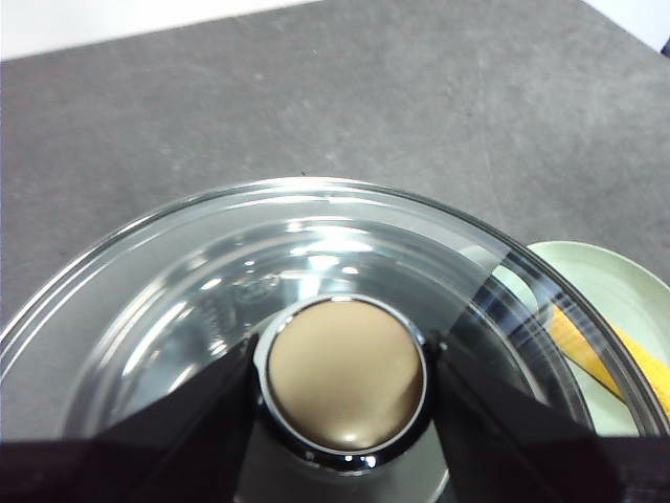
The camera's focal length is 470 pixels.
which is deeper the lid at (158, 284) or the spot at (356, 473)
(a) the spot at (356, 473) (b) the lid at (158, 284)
(b) the lid at (158, 284)

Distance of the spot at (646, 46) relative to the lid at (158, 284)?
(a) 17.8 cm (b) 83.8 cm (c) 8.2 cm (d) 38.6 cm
(b) 83.8 cm

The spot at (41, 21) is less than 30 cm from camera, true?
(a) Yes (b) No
(b) No

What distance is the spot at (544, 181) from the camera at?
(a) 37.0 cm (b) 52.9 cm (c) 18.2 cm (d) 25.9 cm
(b) 52.9 cm

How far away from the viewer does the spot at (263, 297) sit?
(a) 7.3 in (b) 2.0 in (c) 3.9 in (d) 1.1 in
(a) 7.3 in

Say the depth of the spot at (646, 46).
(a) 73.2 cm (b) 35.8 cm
(a) 73.2 cm

